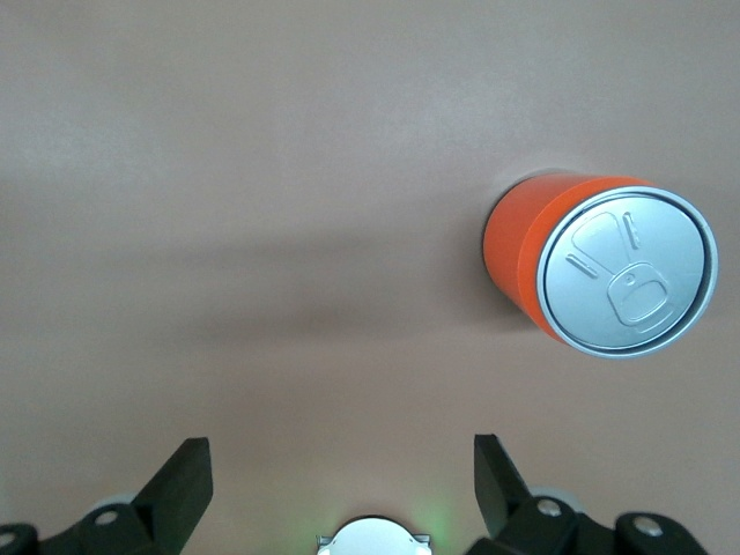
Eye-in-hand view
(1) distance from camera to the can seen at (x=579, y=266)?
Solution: 16.0 inches.
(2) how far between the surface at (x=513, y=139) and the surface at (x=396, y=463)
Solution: 19.8 inches.
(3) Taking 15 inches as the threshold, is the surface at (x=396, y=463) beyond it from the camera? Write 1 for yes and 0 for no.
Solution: 1
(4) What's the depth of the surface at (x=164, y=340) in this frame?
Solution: 25.8 inches.
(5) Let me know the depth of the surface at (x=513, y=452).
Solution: 26.8 inches.
